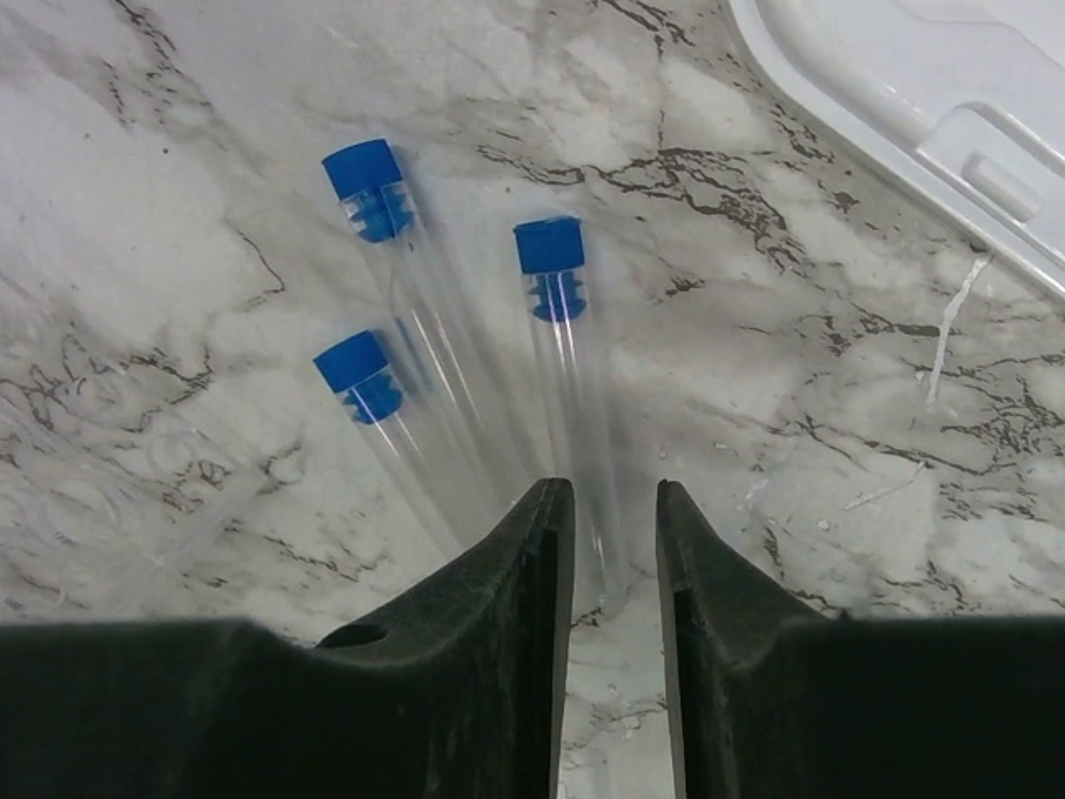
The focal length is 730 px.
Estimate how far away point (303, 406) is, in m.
0.157
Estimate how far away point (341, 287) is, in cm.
14.9
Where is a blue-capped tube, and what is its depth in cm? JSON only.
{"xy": [549, 240], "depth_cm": 14.1}
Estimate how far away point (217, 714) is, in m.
0.032
